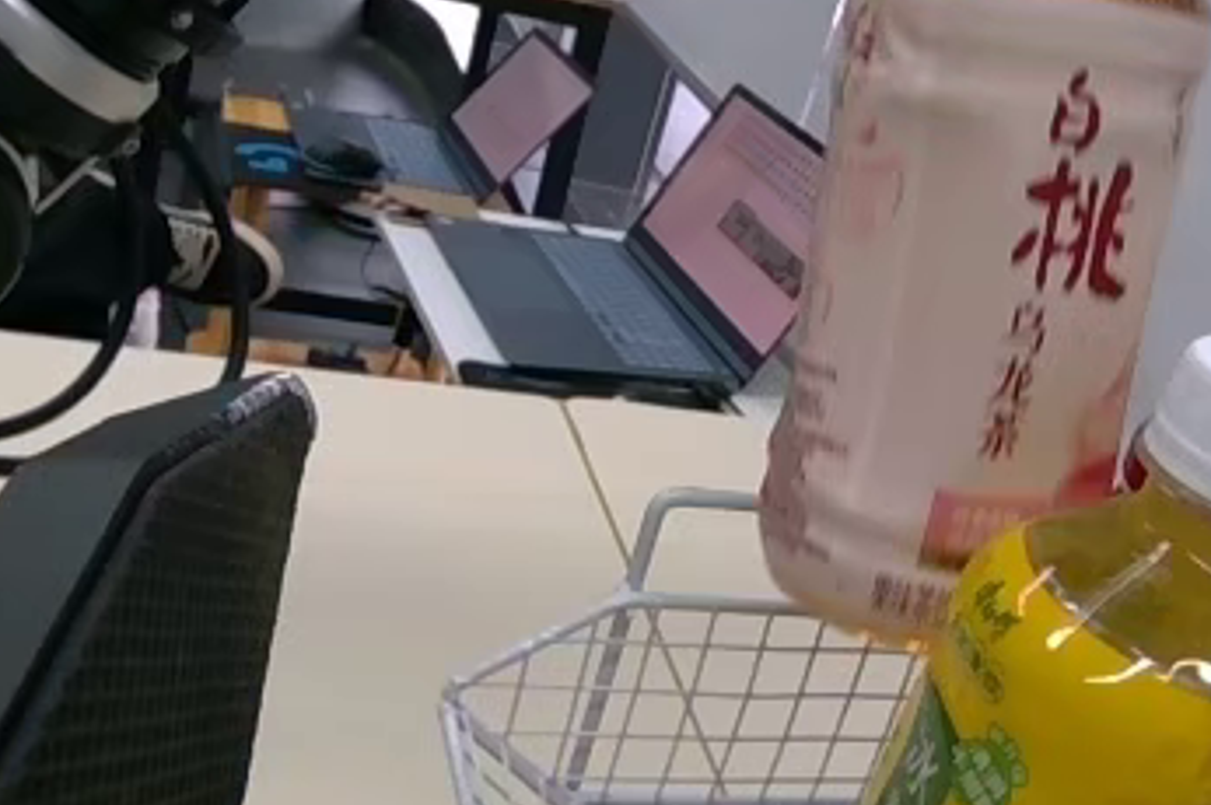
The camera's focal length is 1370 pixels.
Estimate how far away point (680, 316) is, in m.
1.24
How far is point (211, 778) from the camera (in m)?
0.08
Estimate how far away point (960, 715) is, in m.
0.19
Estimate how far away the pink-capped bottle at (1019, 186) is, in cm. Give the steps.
True size ≈ 5.6 cm
Edges: (830, 155), (1168, 212)
Apparent size = √((1168 − 830)² + (212 − 155)²) = 343 px
Distance = focal length × true size ÷ apparent size = 1370 × 5.6 ÷ 343 = 22.4 cm
